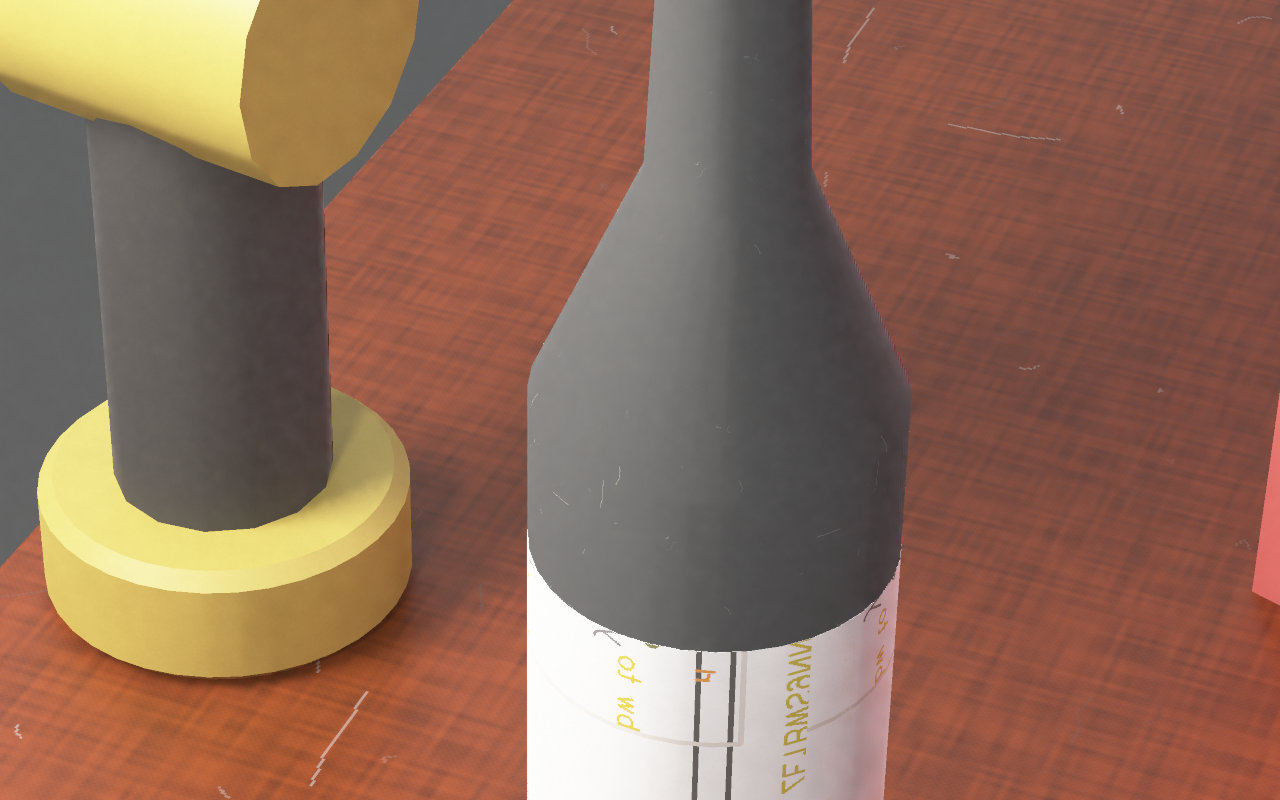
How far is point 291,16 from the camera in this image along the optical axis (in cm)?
86.2

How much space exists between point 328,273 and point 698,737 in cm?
39.4

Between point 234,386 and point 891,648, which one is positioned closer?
point 891,648

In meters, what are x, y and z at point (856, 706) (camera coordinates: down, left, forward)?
(0.062, -0.044, 0.763)

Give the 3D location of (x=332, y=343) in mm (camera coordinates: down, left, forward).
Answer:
(-16, 88, 1086)

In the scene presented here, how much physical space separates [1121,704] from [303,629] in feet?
0.683

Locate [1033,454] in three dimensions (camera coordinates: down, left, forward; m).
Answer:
(0.015, -0.109, 1.048)

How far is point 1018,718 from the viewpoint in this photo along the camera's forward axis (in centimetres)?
95.6

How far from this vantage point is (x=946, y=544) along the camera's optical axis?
1014 millimetres

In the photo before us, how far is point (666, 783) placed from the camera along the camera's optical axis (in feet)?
2.490

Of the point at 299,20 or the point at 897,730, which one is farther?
the point at 897,730

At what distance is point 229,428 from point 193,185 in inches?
2.82

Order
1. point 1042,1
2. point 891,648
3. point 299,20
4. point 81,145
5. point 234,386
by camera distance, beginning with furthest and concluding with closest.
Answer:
point 81,145, point 1042,1, point 234,386, point 299,20, point 891,648

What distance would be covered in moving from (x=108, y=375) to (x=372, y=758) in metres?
0.118

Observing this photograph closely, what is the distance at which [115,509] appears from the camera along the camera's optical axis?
0.962 meters

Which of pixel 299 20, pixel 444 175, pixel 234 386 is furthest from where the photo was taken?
pixel 444 175

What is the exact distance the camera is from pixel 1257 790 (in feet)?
3.066

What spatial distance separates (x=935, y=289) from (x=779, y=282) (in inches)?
16.08

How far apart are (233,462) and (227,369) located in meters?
0.028

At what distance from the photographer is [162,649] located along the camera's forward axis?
954mm

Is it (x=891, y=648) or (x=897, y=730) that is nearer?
(x=891, y=648)

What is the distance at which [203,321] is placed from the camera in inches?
36.17

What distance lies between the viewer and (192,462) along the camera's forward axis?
94.4 cm
